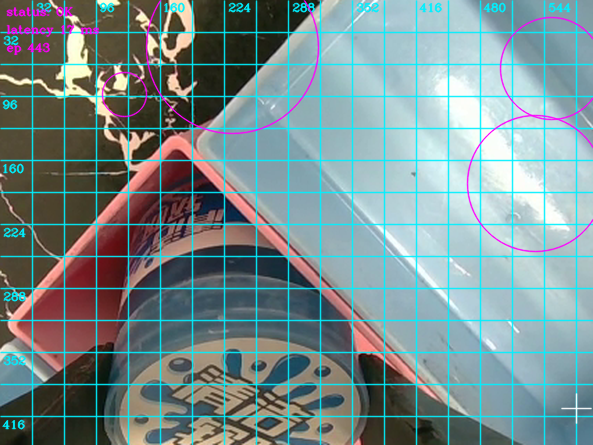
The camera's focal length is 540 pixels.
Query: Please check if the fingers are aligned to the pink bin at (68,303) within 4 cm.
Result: no
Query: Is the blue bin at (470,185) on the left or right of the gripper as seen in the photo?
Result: right
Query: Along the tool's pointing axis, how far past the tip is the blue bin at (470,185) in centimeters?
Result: 5.3 cm
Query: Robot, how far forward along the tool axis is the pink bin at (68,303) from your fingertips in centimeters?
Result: 1.8 cm
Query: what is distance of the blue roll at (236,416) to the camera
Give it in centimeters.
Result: 12.2 cm
